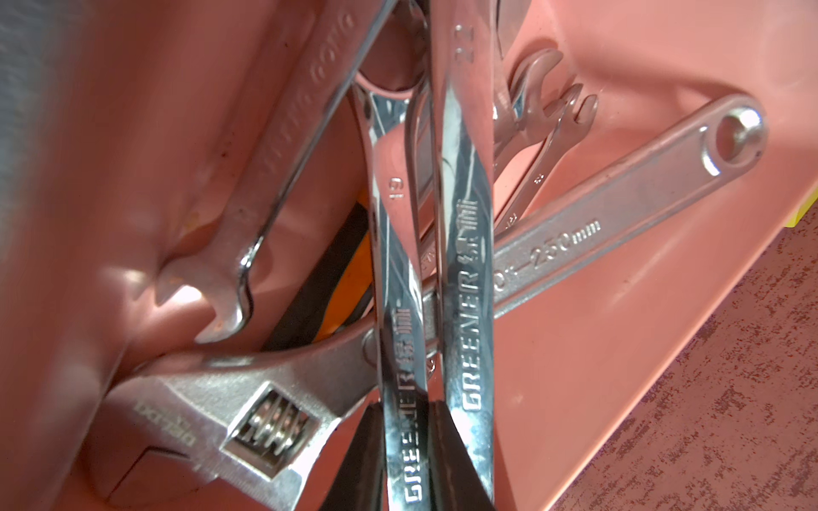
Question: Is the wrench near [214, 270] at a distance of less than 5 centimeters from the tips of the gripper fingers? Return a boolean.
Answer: false

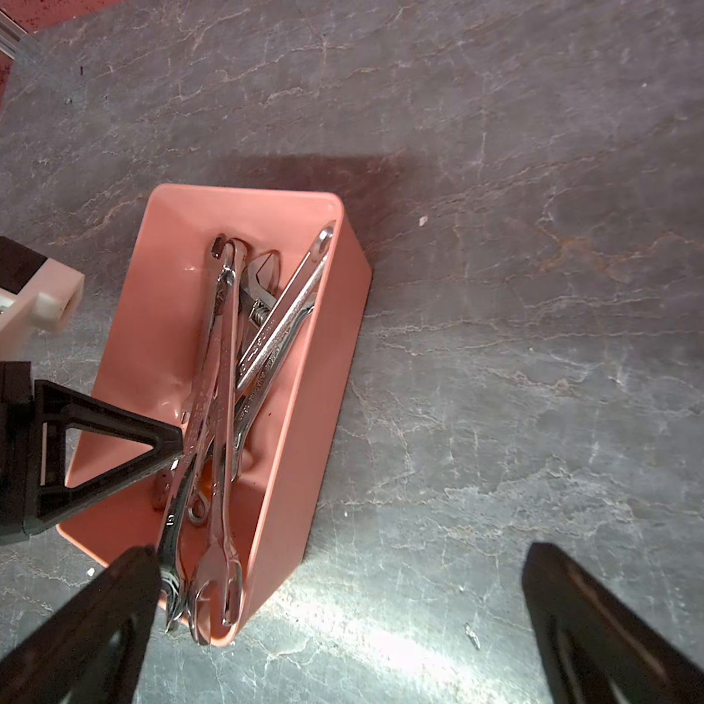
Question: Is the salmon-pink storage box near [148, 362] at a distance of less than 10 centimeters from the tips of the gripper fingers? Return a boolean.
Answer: false

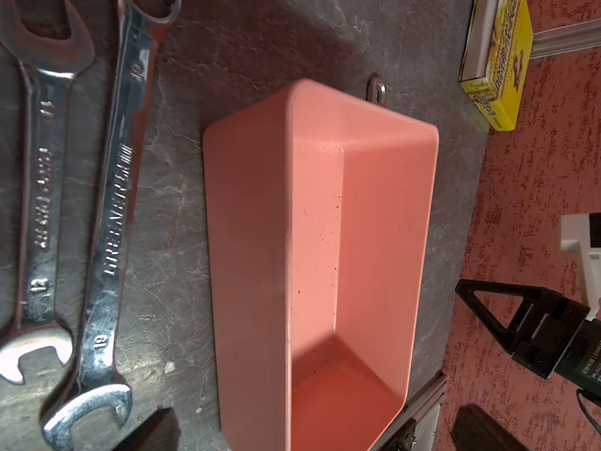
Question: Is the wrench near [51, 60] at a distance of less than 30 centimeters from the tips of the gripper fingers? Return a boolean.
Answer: true

